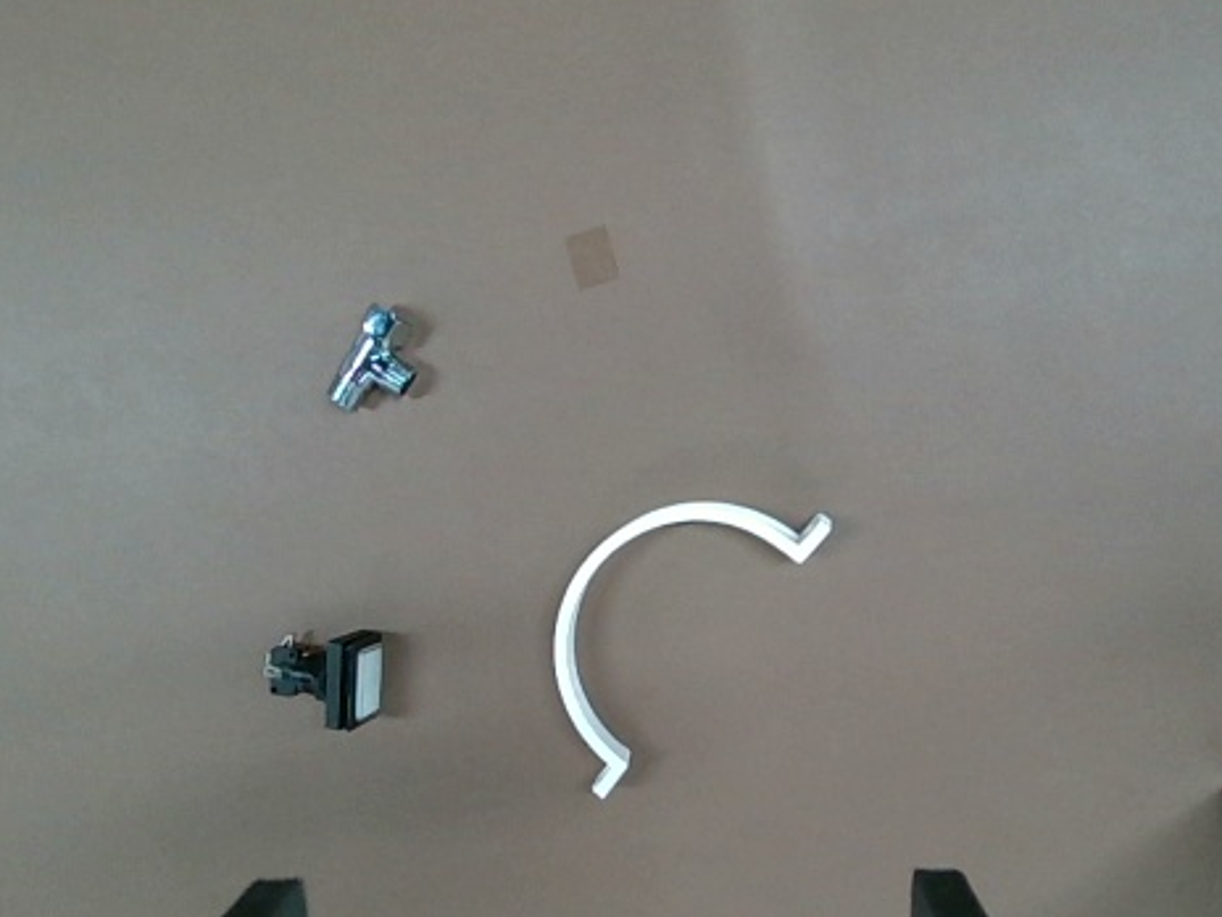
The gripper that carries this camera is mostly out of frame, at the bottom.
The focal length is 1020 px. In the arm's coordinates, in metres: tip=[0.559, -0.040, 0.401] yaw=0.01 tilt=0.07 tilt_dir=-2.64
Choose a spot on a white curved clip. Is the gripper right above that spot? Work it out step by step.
White curved clip: pixel (686, 512)
Where the gripper would land: (704, 533)
Gap right in the picture ≈ -0.010 m
Gap up in the picture ≈ 0.013 m
Picture right, in the arm's axes = (cos(yaw), sin(yaw)) = (cos(0.01), sin(0.01)) = (1.000, 0.010)
Picture up, in the arm's axes = (-sin(yaw), cos(yaw)) = (-0.010, 1.000)
Move = gap right × picture right + gap up × picture up = -0.010 × (1.000, 0.010) + 0.013 × (-0.010, 1.000) = (-0.010, 0.013) m
New position = tip + move = (0.559, -0.040) + (-0.010, 0.013) = (0.549, -0.027) m
Distance to move = √((-0.010)² + 0.013²) = 0.016 m
Lined up (within 0.02 m)? 0.016 < 0.02, so yes
